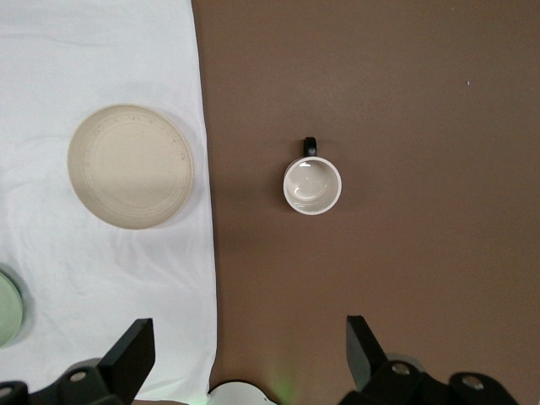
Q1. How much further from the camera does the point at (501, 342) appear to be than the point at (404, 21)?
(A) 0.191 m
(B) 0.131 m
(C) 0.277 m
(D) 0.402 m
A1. B

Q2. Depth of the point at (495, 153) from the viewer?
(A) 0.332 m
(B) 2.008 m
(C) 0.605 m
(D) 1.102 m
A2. C

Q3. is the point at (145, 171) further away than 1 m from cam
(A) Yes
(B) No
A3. B

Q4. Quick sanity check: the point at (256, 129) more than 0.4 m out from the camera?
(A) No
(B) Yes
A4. B

